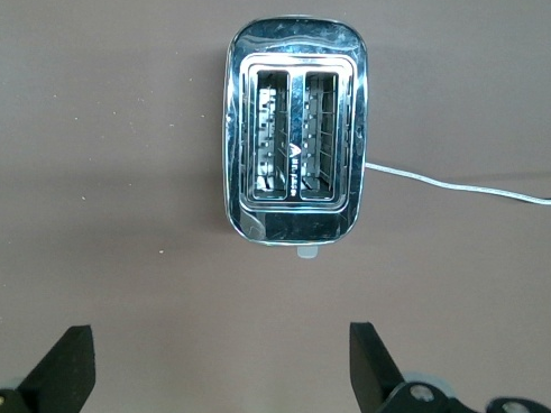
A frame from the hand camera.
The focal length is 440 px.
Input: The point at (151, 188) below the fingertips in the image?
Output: no
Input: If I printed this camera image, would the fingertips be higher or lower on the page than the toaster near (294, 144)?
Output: lower
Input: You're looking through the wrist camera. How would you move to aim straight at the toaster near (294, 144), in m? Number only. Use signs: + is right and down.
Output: (+0.061, -0.055)
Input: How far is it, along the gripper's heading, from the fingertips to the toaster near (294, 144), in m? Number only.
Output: 0.313
